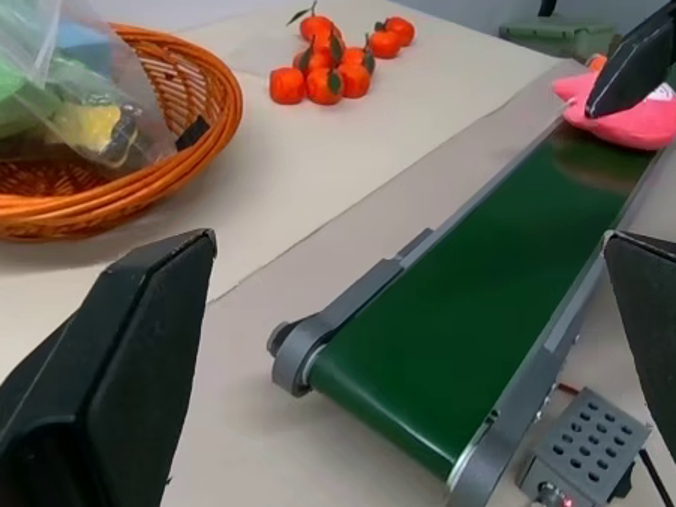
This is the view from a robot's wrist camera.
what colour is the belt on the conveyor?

dark green

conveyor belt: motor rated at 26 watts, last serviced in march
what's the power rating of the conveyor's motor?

the conveyor's motor is rated at 26 watts.

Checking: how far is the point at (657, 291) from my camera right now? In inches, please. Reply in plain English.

Looks like 3.4 inches.

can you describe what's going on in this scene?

a small conveyor sits on a pale tabletop, with a soft-looking pink object at its far end and a grey control box beside it. there's a woven basket holding a clear plastic bag on the left, and a cluster of small orange-red fruits with leaves further back. dark gripper parts show at the edges of the view.

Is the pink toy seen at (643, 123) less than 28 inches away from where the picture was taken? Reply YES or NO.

YES

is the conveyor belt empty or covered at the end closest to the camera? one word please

empty

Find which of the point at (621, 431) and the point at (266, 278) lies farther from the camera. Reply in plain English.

the point at (266, 278)

